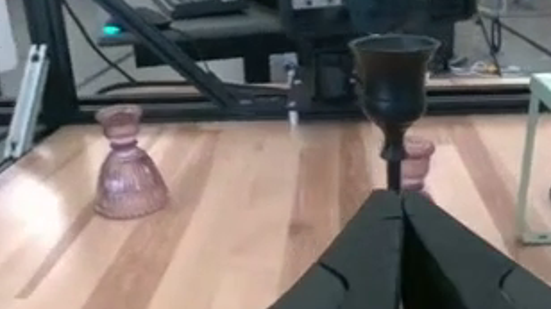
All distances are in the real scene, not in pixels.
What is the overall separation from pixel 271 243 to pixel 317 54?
12.95 inches

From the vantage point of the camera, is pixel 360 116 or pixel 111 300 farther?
pixel 360 116

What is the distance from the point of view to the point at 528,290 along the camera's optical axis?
0.066 metres

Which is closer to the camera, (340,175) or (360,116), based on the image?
(340,175)

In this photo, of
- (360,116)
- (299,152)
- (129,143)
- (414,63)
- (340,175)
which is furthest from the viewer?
(360,116)

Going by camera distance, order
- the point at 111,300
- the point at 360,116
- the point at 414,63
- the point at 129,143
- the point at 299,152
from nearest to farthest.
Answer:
1. the point at 414,63
2. the point at 111,300
3. the point at 129,143
4. the point at 299,152
5. the point at 360,116

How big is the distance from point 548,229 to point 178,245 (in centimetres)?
30.3

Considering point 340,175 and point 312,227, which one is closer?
point 312,227

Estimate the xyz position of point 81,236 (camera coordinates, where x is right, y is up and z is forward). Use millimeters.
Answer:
(-160, -68, 516)

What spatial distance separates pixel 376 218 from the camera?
0.090m

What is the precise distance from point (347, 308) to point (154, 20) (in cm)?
103.2

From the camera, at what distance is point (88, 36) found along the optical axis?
84.7 cm

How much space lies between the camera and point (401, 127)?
21.3 cm

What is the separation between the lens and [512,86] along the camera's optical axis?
30.72 inches

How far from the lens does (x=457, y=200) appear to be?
20.56 inches

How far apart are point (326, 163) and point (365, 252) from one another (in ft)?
1.792

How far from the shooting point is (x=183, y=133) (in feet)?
2.421

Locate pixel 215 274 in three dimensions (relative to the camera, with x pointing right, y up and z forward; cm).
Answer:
(-4.3, -8.8, 44.6)

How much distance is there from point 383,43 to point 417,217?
0.128 metres

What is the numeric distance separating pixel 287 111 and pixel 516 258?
397mm

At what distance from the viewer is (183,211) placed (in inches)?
21.39

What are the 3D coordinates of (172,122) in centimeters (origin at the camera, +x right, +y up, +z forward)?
(-13.2, 4.3, 78.6)

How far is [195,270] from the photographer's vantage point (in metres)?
0.454
